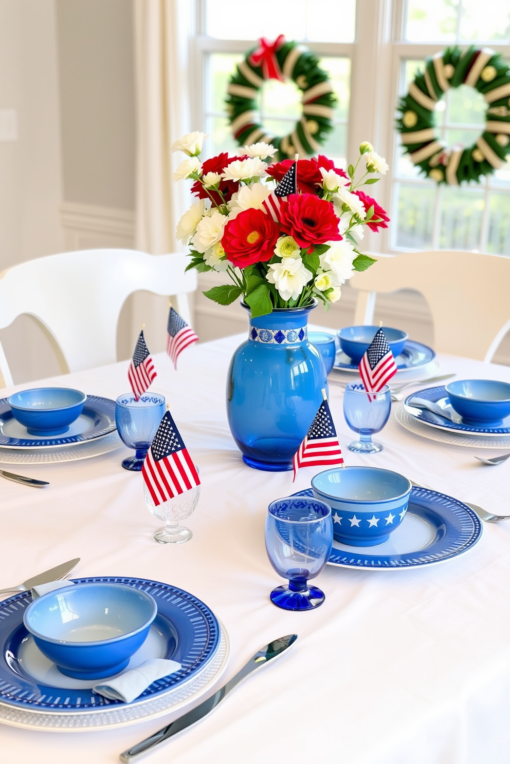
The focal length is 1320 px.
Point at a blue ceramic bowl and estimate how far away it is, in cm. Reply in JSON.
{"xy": [90, 626], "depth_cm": 154.7}
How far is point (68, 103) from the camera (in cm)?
484.5
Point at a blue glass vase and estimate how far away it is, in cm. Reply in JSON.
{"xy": [274, 389], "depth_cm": 201.0}
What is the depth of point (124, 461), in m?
2.069
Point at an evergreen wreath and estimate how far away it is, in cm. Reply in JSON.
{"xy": [283, 71], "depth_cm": 408.3}
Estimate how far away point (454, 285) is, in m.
2.893
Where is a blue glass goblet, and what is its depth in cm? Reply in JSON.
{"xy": [297, 549], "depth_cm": 161.2}
